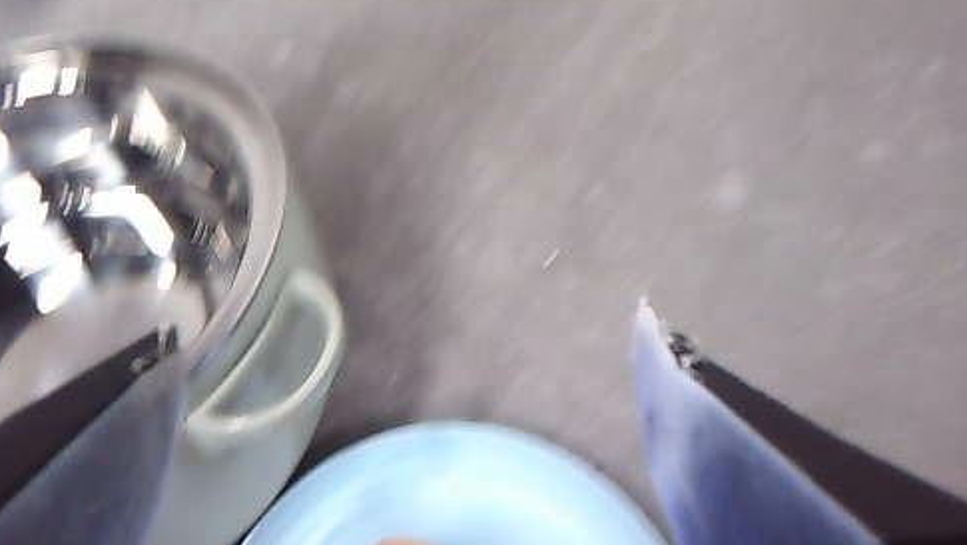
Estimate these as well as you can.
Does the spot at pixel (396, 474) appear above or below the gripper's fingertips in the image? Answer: In the image, the spot at pixel (396, 474) is below the gripper's fingertips.
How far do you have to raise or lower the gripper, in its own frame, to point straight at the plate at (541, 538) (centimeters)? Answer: Shift 21.8 cm down.
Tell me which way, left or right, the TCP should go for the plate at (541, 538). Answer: Right!
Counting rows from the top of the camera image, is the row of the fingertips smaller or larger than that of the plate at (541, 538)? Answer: The row number is smaller for the fingertips.
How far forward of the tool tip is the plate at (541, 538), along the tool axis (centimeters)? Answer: It's 19.4 cm.
